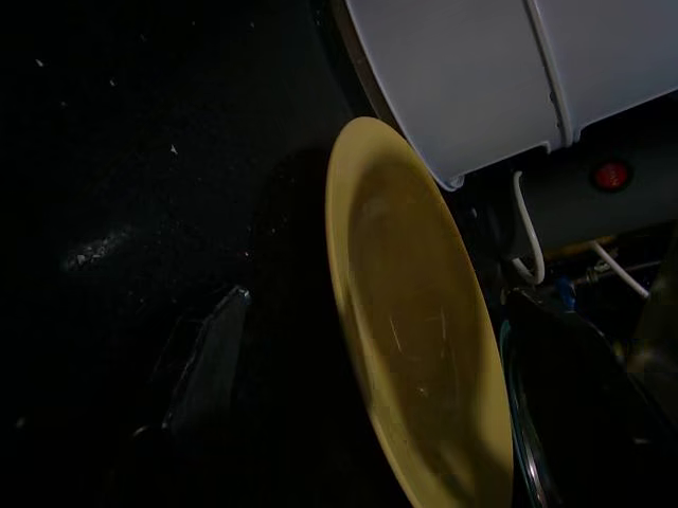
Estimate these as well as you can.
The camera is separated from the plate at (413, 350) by 22.2 cm.
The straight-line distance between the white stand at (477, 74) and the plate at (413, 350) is 17.6 cm.
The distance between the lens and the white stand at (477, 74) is 27.2 cm.
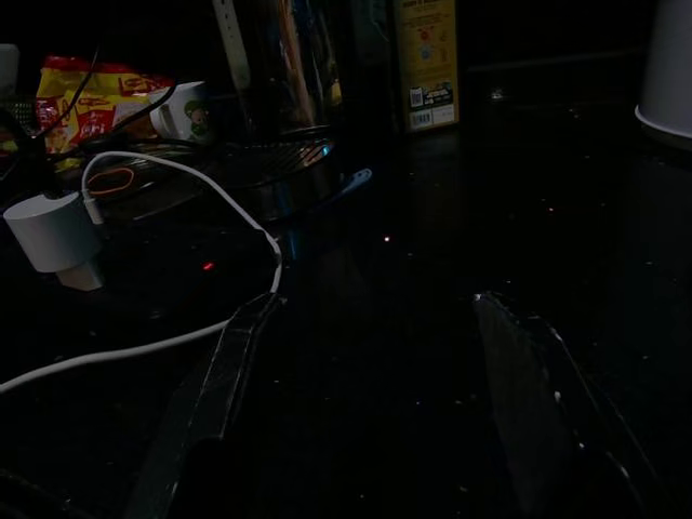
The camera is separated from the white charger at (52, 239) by 22.9 cm.
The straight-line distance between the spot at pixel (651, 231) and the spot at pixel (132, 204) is 38.8 cm.
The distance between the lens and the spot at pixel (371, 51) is 42.1 cm.
